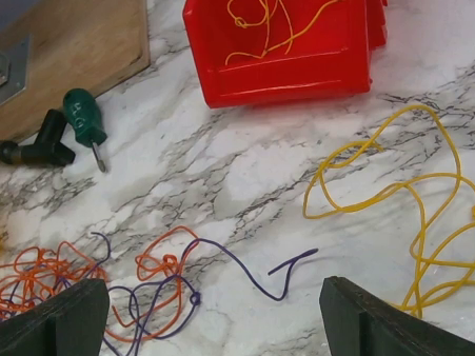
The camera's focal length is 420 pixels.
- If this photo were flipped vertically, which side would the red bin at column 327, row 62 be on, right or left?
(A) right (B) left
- (A) right
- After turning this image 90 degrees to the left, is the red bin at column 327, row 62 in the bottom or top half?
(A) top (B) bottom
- (A) top
